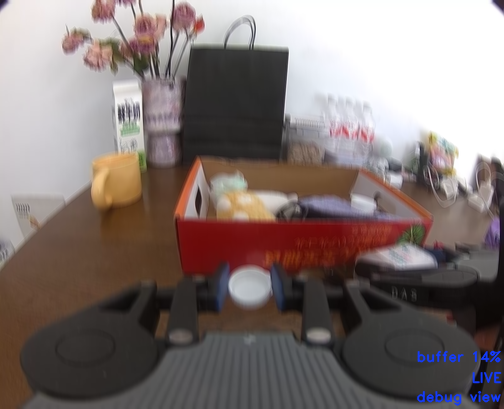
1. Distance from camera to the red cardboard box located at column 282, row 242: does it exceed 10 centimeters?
Yep.
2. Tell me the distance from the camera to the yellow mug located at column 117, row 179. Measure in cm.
About 36 centimeters.
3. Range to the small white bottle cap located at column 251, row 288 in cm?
About 13 centimeters.
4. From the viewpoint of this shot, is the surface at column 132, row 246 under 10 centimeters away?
Nope.
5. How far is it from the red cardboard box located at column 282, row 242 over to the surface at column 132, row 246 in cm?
About 19 centimeters.
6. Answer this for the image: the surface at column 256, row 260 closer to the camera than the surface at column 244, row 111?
Yep.
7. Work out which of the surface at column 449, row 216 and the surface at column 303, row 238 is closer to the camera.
The surface at column 303, row 238.
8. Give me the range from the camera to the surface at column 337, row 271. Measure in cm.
About 26 centimeters.
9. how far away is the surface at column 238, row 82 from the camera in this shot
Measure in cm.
About 53 centimeters.
